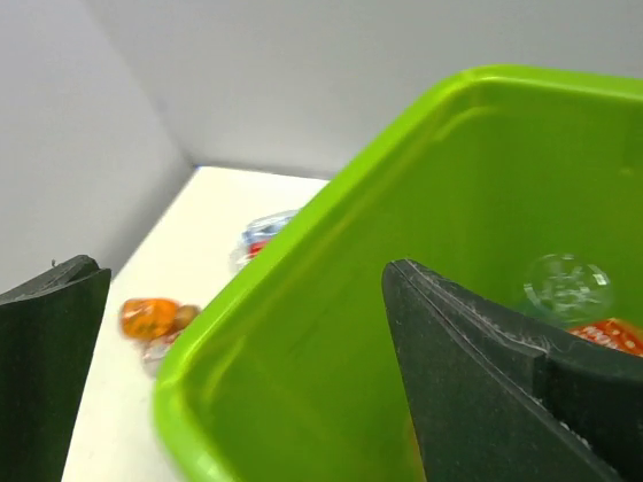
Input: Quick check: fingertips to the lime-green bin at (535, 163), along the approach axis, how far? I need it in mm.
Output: About 147 mm, forward only.
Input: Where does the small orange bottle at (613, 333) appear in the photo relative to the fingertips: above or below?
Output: The small orange bottle at (613, 333) appears below the fingertips in the photo.
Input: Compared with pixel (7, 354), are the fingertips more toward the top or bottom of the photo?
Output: The fingertips are nearer the top of the photo than pixel (7, 354).
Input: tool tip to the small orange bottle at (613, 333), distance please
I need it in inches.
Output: My estimate: 10.5 in.
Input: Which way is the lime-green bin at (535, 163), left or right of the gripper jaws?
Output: I'm going with right.
